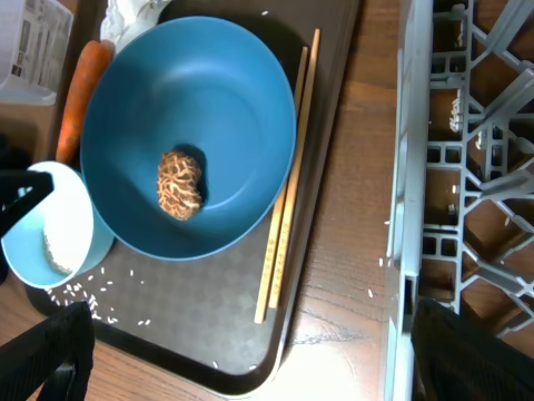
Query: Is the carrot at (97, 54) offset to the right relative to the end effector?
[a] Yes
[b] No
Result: [b]
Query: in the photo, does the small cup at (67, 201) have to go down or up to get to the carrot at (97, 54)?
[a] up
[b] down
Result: [a]
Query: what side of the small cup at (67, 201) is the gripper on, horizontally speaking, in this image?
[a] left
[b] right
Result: [b]
